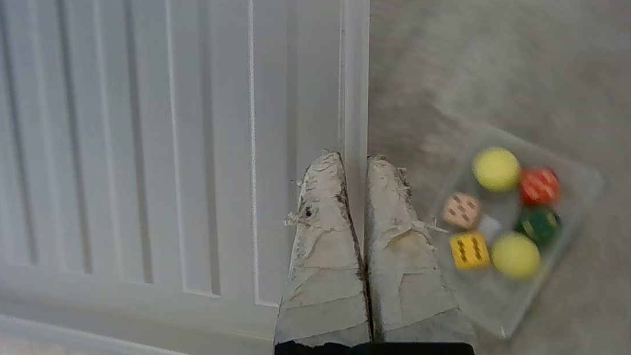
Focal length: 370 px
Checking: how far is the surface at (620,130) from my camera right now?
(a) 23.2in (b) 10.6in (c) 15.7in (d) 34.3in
(a) 23.2in

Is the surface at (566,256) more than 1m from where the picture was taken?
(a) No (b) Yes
(a) No

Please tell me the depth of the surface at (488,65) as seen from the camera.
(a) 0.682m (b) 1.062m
(a) 0.682m

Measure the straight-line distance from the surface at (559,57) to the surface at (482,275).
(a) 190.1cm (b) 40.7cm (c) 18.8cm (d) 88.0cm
(b) 40.7cm

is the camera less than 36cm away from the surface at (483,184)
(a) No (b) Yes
(a) No

